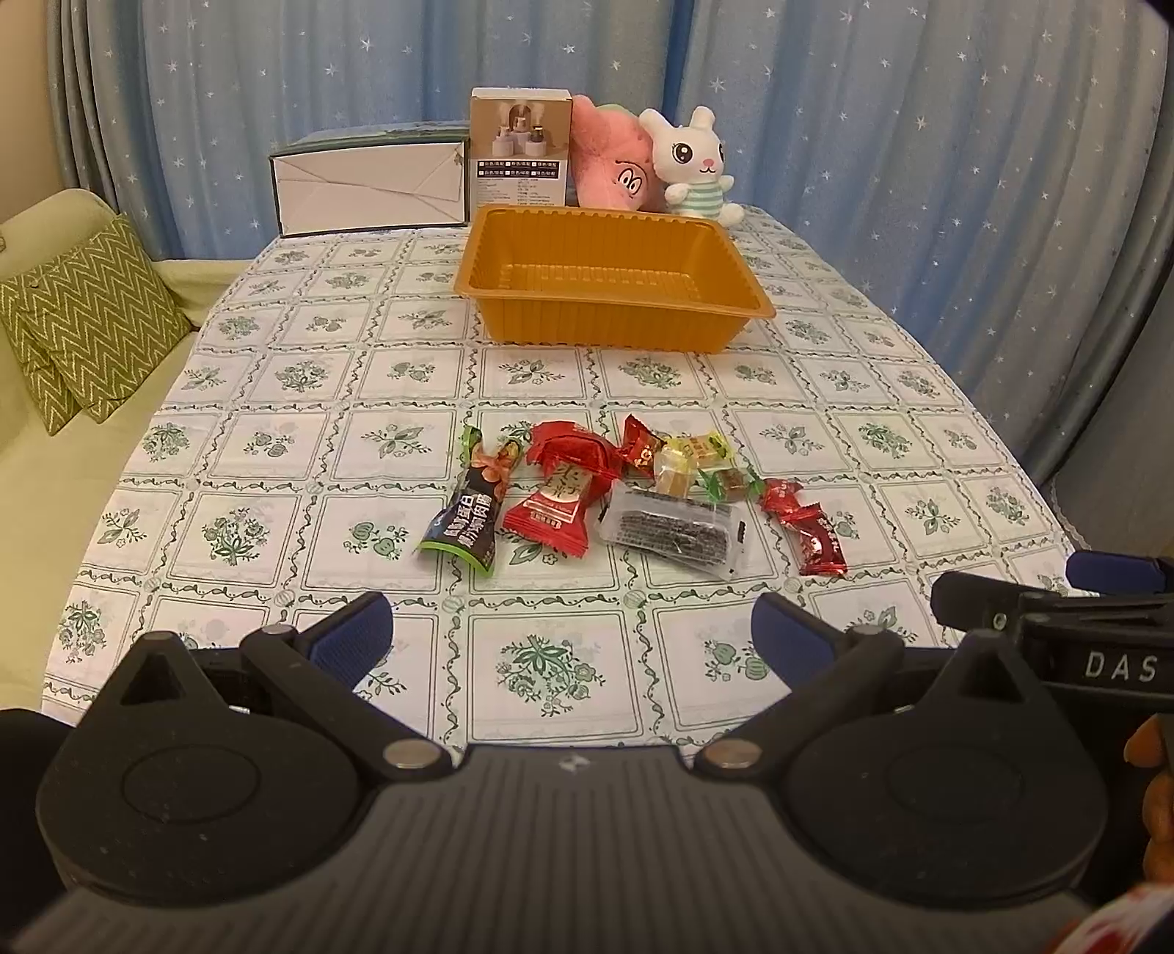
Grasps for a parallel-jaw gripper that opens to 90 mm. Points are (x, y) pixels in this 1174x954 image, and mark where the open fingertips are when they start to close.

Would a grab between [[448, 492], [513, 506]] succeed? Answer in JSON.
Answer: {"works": true}

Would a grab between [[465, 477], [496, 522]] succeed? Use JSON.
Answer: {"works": false, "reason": "too_narrow"}

